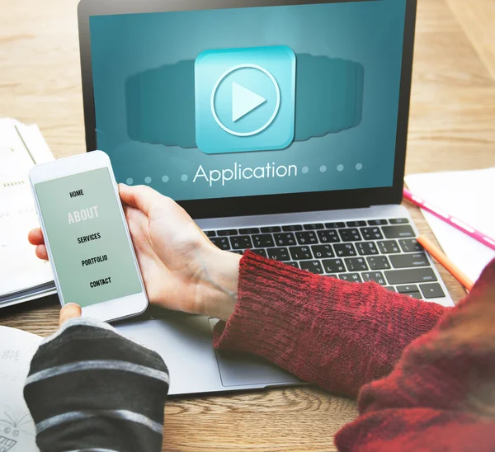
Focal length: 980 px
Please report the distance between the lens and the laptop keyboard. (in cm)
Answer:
Around 81.3 cm
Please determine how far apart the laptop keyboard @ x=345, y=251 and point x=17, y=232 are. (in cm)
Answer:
Around 27.1 cm
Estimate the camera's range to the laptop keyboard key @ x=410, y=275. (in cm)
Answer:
Around 79.9 cm
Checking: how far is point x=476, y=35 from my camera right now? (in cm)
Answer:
Around 104.2 cm
